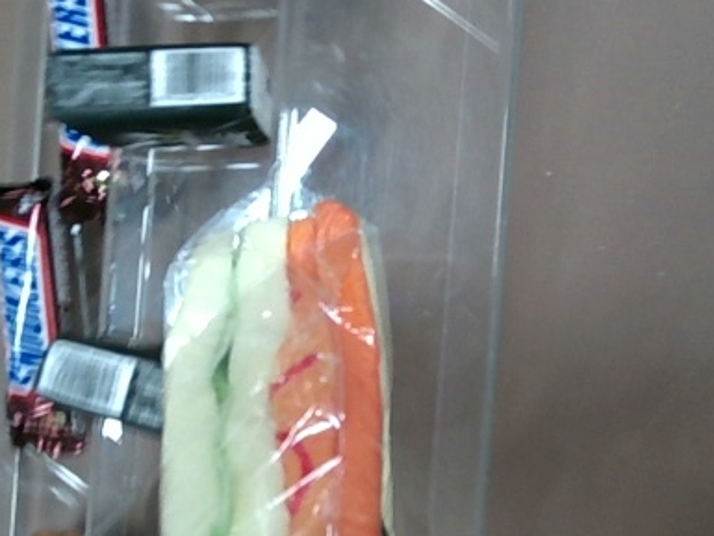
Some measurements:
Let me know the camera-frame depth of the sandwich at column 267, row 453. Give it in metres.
0.117m
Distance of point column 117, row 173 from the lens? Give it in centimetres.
35.6cm
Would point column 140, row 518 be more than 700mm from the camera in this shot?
no
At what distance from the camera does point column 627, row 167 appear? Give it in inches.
14.7in
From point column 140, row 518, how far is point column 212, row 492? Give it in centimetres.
30.3cm
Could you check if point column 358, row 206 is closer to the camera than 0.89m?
yes
